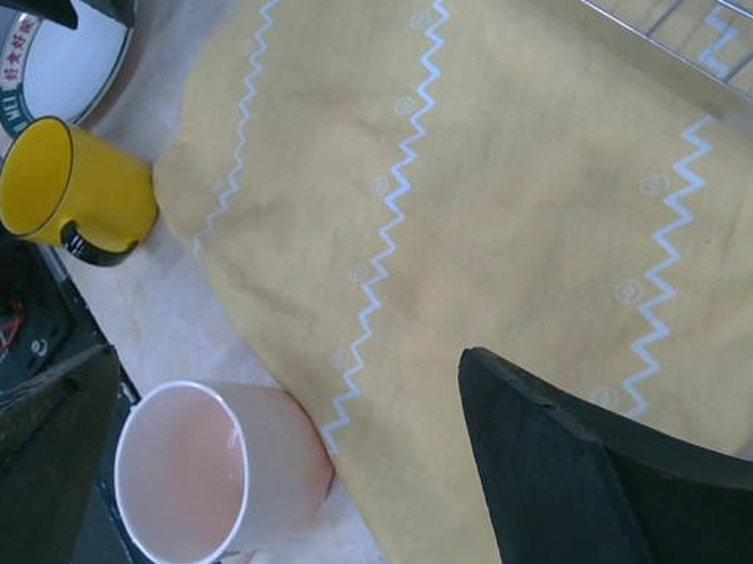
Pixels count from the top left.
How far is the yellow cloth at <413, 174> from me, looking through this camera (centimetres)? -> Its depth is about 31.9 cm.
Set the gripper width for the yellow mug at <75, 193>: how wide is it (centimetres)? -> Around 7.9 cm, I'd say.
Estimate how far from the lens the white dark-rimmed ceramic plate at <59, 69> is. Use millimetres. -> Estimated at 560 mm.
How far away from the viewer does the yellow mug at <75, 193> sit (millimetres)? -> I'd say 376 mm.
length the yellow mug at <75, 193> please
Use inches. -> Looks like 4.5 in.
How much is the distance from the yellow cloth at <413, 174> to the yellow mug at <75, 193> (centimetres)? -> Close to 21.9 cm.
